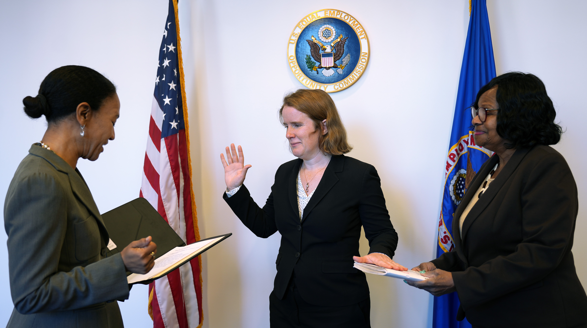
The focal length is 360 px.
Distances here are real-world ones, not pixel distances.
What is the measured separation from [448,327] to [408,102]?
1488 mm

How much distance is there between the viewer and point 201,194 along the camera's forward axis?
2801 millimetres

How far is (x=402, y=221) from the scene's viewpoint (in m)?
2.53

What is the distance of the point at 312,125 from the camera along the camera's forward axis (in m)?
1.92

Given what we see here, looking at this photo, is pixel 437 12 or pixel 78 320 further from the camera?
pixel 437 12

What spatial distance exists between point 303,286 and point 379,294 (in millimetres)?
1046

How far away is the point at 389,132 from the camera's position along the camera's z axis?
253cm

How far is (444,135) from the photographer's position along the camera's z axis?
2.45 meters

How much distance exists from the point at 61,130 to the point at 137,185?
1.69 m

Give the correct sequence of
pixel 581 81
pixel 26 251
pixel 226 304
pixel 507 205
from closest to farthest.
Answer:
pixel 26 251, pixel 507 205, pixel 581 81, pixel 226 304

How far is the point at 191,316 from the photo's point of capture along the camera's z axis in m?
2.50

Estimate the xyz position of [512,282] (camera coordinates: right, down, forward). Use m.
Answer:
(0.80, 0.43, 1.32)

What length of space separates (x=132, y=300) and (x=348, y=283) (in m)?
1.93

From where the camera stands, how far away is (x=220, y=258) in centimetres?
280

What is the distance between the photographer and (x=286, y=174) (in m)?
2.06

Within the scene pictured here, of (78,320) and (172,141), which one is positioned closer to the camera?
(78,320)

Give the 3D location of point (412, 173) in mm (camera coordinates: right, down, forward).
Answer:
(826, 66, 2514)

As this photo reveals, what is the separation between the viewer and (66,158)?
4.05 ft

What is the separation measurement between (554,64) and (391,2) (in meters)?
1.12

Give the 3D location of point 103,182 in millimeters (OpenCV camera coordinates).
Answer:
(-1500, 144, 2848)

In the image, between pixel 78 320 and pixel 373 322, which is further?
pixel 373 322

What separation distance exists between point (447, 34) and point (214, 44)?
1663 millimetres

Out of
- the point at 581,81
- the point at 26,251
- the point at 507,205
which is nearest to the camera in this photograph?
the point at 26,251
